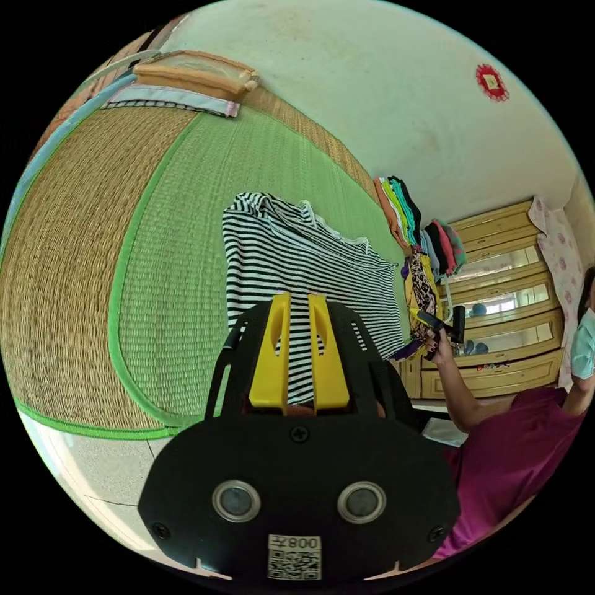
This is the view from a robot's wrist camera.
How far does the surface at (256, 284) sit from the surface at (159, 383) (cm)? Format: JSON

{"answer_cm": 18.0}

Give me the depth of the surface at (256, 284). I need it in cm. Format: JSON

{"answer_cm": 24.5}

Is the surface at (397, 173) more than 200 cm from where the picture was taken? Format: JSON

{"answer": false}

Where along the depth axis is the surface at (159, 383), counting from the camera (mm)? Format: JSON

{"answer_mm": 141}

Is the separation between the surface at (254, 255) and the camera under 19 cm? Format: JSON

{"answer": false}

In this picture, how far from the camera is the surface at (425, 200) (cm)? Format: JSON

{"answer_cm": 113.7}

